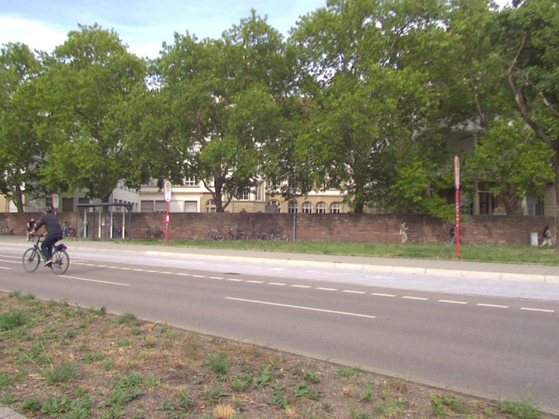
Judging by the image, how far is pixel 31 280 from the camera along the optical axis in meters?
11.5

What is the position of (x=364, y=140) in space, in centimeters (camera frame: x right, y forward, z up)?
(551, 3146, 444)

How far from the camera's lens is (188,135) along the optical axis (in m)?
36.3

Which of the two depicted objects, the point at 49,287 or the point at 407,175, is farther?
the point at 407,175

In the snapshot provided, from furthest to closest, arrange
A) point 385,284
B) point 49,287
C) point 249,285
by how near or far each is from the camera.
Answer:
point 385,284, point 249,285, point 49,287

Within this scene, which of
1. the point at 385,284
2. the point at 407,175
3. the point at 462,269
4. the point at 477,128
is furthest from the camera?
the point at 477,128

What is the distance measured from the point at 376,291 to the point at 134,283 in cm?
607

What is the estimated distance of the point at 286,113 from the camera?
38.0 meters

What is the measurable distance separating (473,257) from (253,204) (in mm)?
49788

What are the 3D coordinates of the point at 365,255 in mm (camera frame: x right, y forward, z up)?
(3441, 19476, -1797)

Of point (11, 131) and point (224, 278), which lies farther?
point (11, 131)

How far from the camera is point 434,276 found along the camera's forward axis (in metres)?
14.6

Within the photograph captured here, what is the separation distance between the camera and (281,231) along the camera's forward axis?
37005mm

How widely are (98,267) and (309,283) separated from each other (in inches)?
332

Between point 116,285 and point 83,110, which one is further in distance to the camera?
point 83,110

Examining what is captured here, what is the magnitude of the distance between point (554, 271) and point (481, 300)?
5.19 meters

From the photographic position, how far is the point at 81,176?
3346 centimetres

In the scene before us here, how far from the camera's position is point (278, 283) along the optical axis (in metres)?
12.6

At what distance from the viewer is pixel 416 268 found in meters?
15.5

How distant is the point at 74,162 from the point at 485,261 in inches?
1063

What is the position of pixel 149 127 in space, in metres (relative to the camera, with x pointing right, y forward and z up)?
(-9.01, 31.33, 5.56)

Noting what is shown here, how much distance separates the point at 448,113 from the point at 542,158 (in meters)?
11.0

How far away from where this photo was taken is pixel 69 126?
3333cm
